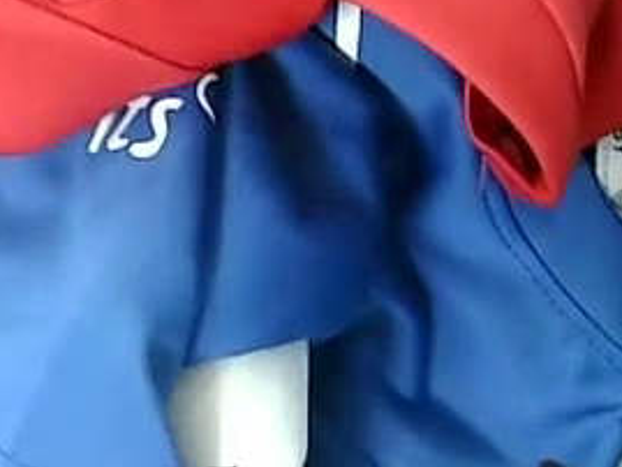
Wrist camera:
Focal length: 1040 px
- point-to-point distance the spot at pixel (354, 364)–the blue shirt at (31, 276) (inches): 3.0
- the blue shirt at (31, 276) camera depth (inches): 7.8
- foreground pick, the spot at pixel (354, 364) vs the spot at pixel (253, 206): spot at pixel (253, 206)
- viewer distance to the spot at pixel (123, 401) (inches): 6.6
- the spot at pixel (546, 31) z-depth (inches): 7.1
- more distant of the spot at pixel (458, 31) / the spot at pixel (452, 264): spot at pixel (452, 264)
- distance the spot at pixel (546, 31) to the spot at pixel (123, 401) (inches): 3.7
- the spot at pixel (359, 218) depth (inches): 8.1
